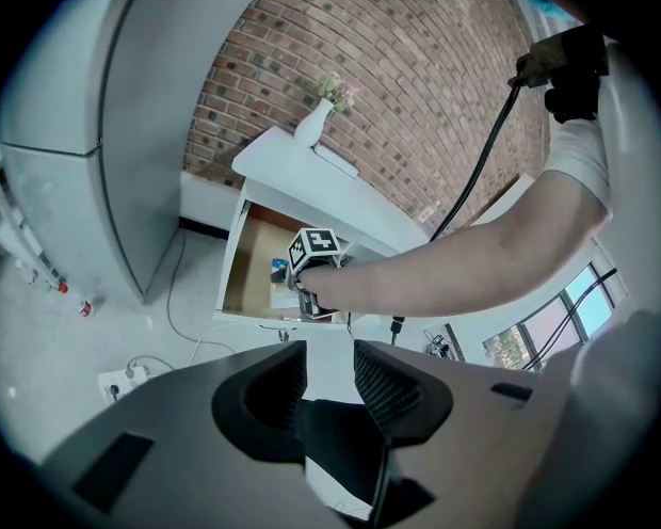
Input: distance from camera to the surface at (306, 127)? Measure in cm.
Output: 56.4
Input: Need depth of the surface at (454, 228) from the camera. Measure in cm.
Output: 147.2
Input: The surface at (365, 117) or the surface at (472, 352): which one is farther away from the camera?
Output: surface at (472, 352)
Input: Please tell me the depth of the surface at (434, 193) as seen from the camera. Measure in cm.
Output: 109.1
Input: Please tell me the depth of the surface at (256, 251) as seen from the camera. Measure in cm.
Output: 46.9
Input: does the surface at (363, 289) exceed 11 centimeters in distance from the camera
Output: Yes
